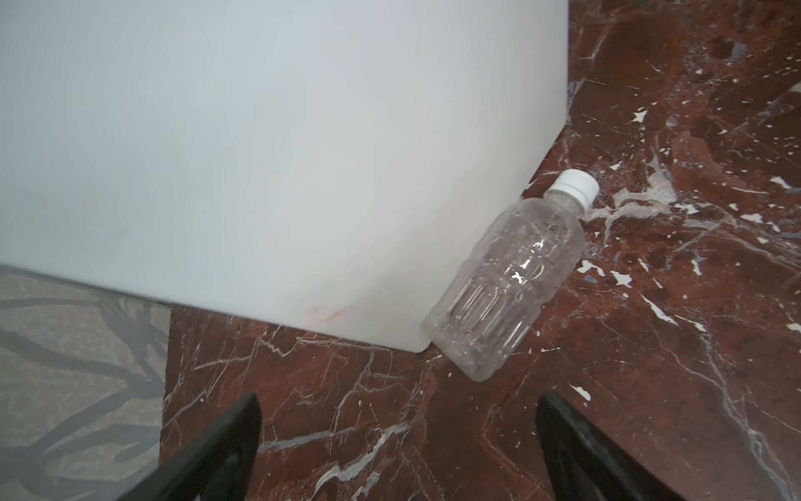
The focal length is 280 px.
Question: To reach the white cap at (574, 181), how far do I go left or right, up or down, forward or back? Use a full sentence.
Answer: The fingertips will meet the white cap at (574, 181) after a gripper-frame move of 5 in right, 1 in up and 6 in forward.

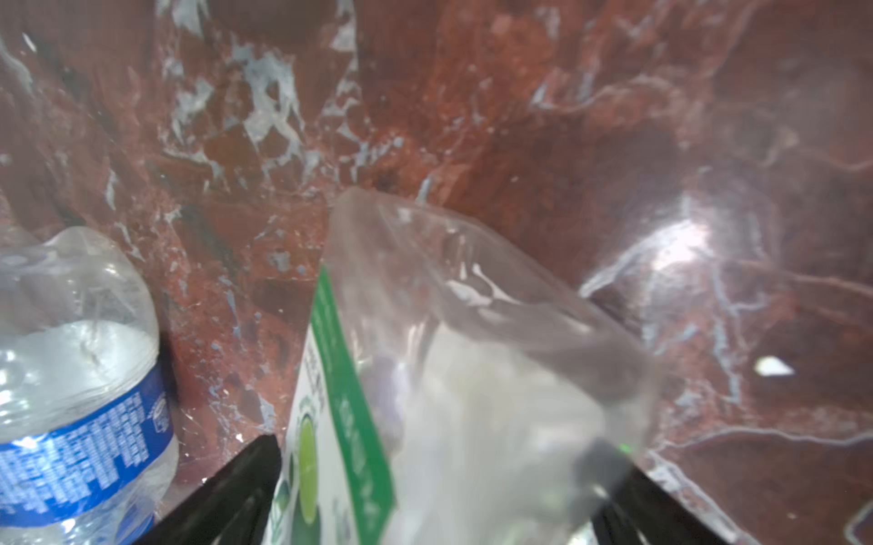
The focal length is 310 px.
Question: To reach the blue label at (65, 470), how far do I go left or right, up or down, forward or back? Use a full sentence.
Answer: The fingertips will meet the blue label at (65, 470) after a gripper-frame move of 5 in left, 0 in down and 0 in forward.

